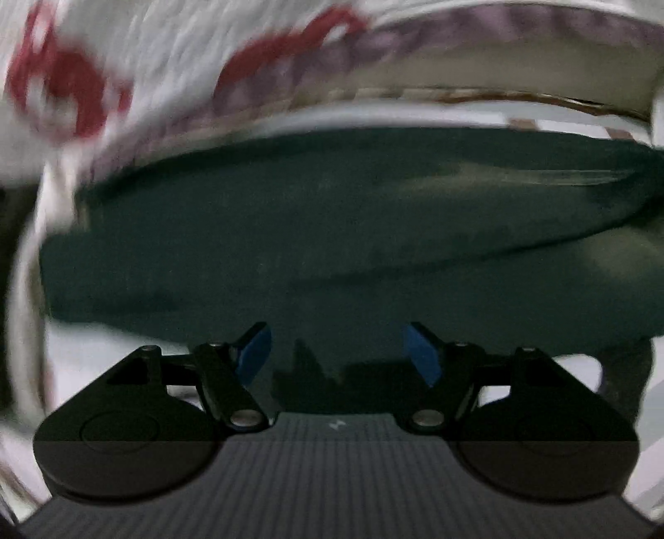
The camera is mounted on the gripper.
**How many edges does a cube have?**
A cube has 12 edges.

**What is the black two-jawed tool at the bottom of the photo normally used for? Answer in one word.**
Gripping

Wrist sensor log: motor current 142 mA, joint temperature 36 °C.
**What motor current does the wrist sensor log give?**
142 mA

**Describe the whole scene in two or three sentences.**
A long, dark green piece of cloth lies across the middle of the view, on top of lighter fabric. Above it is a white textured cloth with red shapes and a purple edge. A black gripper with two jaws reaches in from the bottom.

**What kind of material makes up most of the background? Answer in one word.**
Fabric

**Can you estimate how far the surface at (178, 26) is from the dark green garment at (332, 232), in cm? Roughly is fine. Reply in plain English.**
Straight-line distance, the dark green garment at (332, 232) to the surface at (178, 26): 28 cm.

